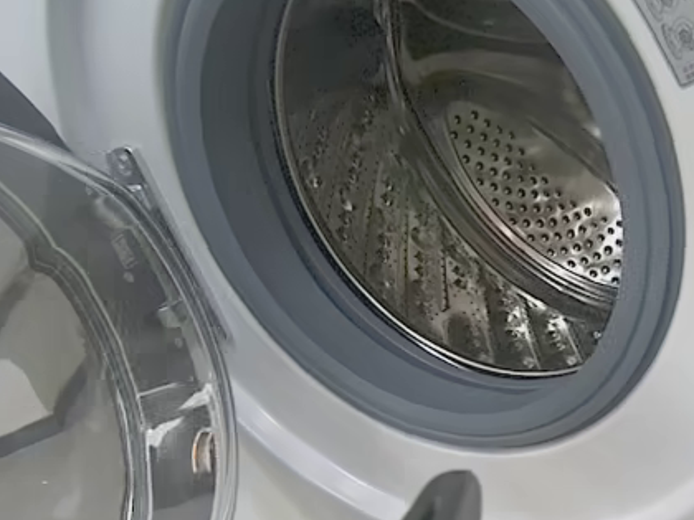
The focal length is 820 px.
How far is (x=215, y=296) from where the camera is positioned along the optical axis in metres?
0.629

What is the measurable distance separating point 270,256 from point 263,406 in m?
0.119

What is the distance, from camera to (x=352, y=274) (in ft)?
2.204

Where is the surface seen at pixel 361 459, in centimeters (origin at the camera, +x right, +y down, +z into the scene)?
(0.5, 14.6, 62.1)

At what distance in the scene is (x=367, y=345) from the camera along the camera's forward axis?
2.038 feet

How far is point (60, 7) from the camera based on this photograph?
0.590m

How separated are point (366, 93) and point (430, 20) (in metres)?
0.093

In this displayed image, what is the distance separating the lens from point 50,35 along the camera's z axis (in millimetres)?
599

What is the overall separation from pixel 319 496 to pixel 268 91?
0.290 metres

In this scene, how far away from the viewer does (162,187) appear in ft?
2.042

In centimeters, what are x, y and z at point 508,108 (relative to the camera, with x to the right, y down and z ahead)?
(15.5, -15.0, 83.9)

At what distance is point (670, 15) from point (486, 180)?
529mm

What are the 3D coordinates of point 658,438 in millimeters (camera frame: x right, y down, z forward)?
(175, 100, 449)

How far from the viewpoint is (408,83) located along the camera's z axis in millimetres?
893

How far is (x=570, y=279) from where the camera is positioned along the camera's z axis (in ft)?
2.830

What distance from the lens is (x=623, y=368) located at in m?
0.444
